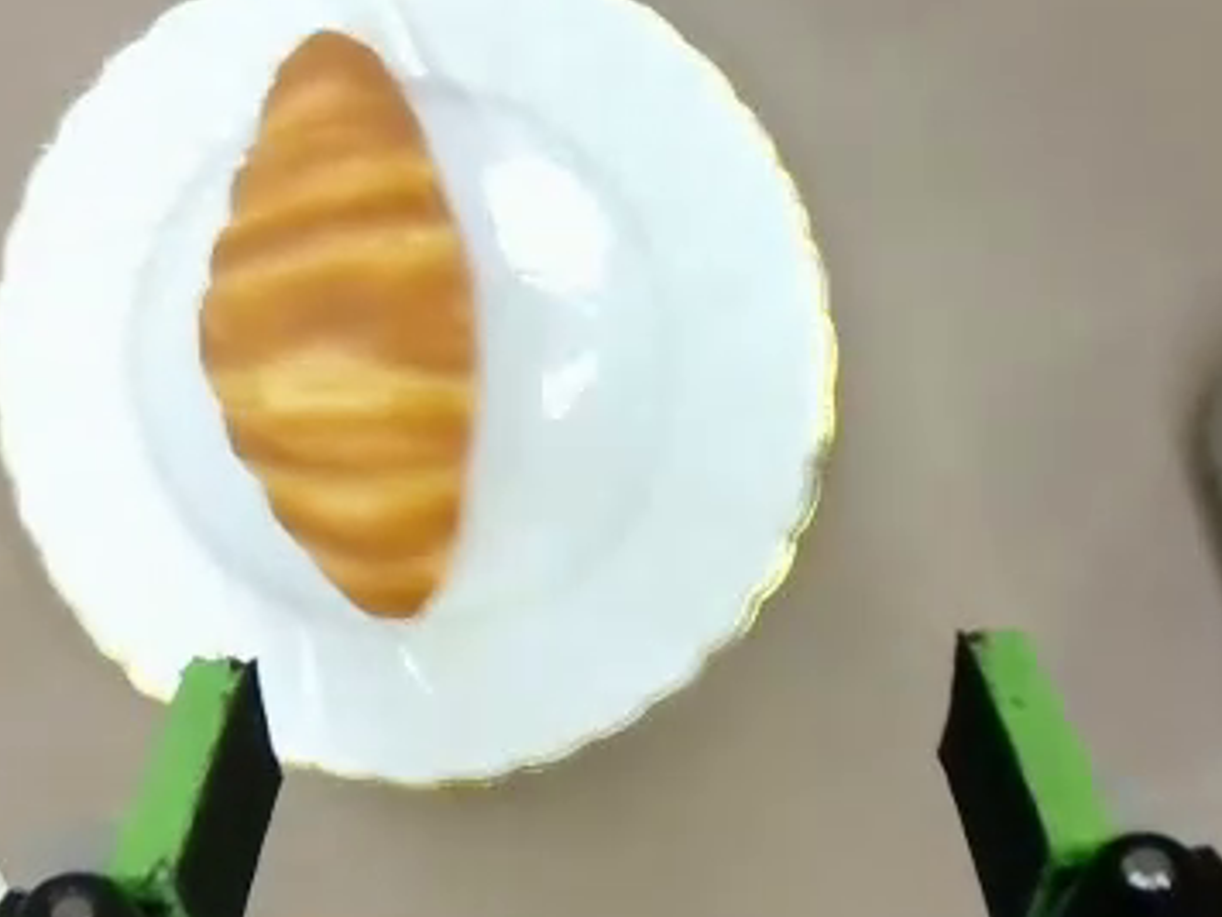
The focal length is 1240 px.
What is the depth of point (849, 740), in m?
0.33
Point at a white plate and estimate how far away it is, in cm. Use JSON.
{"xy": [653, 431], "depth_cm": 32.0}
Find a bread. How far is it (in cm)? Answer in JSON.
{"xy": [341, 283], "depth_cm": 28.5}
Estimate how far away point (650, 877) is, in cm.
33.1
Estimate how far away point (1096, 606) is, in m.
0.32
